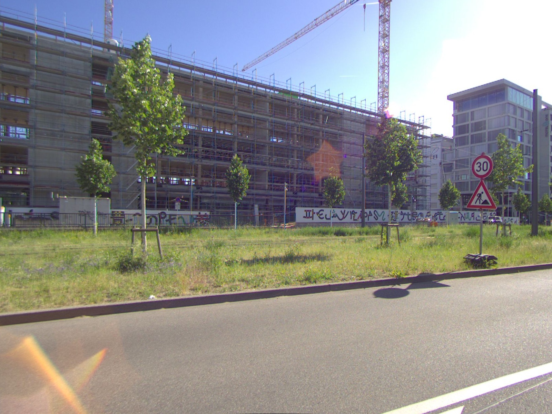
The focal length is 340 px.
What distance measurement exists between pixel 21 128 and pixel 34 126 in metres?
1.24

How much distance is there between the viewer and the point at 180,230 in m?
23.4

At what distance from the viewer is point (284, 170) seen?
53.6 meters

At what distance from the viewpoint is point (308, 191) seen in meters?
56.3

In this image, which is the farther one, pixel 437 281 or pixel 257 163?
pixel 257 163

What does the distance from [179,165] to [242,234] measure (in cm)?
2435

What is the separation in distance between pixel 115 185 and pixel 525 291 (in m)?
42.4

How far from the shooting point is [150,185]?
43299mm

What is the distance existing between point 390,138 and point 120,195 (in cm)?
3620

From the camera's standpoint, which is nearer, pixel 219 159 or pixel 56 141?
pixel 56 141

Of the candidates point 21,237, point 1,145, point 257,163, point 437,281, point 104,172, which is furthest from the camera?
point 257,163

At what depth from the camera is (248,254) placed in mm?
11468

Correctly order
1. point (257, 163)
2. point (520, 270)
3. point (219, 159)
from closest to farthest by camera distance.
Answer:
point (520, 270), point (219, 159), point (257, 163)

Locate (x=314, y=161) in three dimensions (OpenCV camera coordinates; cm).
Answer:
(725, -818, 6432)

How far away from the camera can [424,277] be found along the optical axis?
747 centimetres

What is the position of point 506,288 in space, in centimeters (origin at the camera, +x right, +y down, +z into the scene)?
(447, 153, 657)

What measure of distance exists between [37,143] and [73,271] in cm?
3560

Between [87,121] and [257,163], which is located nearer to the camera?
[87,121]

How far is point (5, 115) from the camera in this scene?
3917cm

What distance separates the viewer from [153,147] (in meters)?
9.02

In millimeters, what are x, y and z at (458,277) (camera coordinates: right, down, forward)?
(4088, 1522, 7562)

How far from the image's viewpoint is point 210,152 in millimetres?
47127

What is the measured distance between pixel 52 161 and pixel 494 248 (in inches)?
1648
